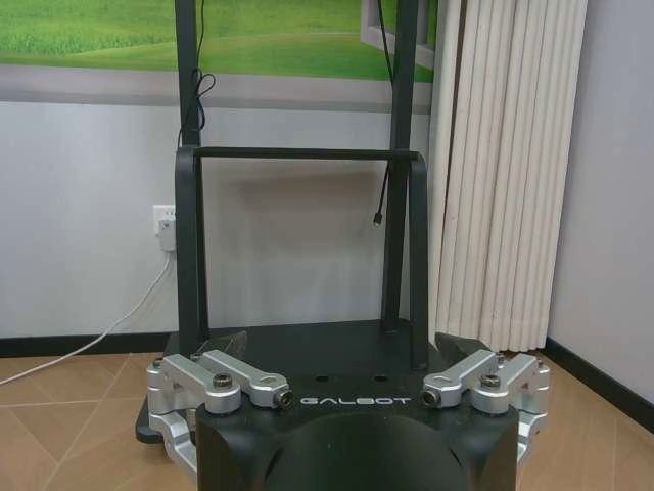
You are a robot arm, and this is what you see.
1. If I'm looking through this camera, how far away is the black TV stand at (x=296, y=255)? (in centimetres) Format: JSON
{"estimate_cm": 117.9}
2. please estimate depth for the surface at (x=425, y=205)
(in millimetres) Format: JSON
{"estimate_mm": 935}
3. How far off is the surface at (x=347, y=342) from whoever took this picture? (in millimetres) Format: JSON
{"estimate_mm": 1092}
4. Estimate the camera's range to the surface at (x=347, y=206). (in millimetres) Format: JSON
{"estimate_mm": 1166}
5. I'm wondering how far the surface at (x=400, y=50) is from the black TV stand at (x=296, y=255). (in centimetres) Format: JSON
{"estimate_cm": 60.7}
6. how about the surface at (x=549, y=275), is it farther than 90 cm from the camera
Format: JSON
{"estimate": true}
